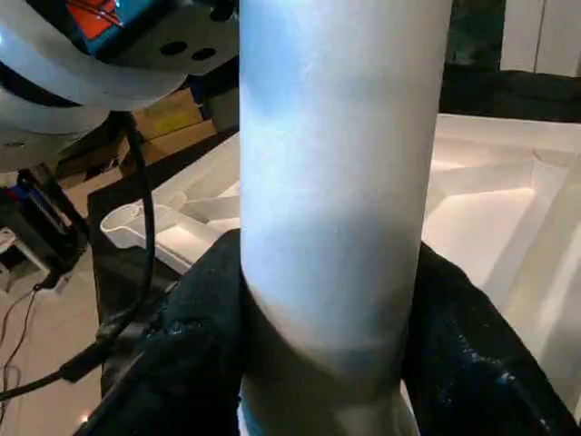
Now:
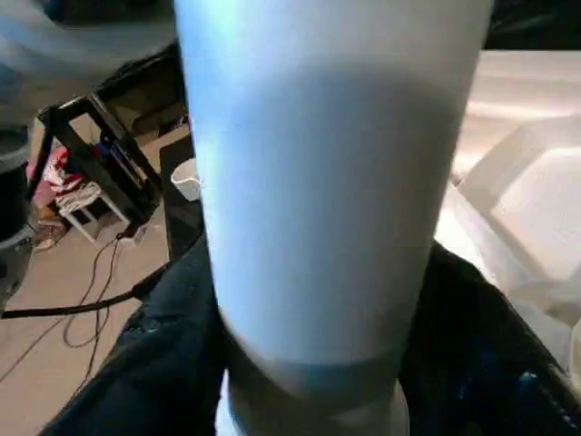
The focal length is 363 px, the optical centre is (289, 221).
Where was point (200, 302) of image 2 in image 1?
on the gripper
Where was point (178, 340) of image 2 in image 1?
on the gripper
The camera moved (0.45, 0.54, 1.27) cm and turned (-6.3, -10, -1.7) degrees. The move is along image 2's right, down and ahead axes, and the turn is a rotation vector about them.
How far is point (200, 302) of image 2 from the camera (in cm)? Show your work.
Match in image 1: it moves with the camera, so can't triangulate
Estimated depth ≈ 6.8 cm
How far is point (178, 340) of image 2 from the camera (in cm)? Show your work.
Match in image 1: it moves with the camera, so can't triangulate
Estimated depth ≈ 6.1 cm
